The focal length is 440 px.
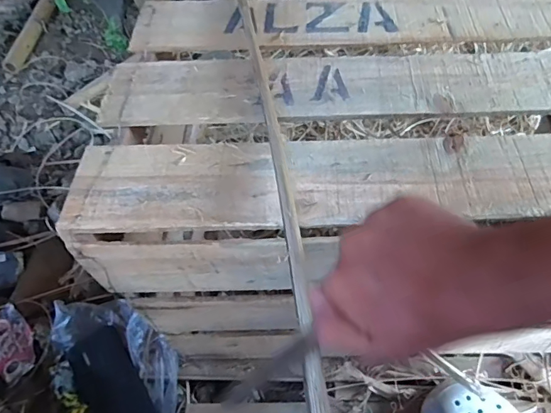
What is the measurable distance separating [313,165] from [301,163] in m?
0.011

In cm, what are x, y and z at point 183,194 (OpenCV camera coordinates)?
(-7.9, -1.0, 39.4)

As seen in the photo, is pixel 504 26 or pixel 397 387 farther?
pixel 397 387

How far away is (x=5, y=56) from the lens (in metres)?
1.050

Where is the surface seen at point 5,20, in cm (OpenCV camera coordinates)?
(-64.8, -45.2, 114.6)

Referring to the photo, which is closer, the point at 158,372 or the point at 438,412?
the point at 438,412

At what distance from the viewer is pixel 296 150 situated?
0.409 metres

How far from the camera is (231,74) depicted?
1.556ft

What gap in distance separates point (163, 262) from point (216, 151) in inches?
4.51

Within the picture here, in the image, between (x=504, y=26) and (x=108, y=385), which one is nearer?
(x=504, y=26)

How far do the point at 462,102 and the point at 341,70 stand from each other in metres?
0.130

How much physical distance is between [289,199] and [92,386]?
1.648ft

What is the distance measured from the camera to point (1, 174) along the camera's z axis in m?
0.912

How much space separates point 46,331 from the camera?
2.340ft

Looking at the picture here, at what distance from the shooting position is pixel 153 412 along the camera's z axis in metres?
0.660

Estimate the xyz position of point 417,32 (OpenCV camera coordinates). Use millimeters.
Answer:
(167, -203, 498)

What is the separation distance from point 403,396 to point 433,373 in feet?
0.201

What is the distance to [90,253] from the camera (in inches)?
15.97

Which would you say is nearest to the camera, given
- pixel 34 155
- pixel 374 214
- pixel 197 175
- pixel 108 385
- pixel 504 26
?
pixel 374 214

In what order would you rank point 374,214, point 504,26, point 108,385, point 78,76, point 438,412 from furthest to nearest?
1. point 78,76
2. point 108,385
3. point 438,412
4. point 504,26
5. point 374,214

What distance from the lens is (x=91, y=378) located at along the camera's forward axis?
2.198 feet

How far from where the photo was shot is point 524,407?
581 mm

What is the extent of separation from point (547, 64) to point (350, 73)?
21.0cm
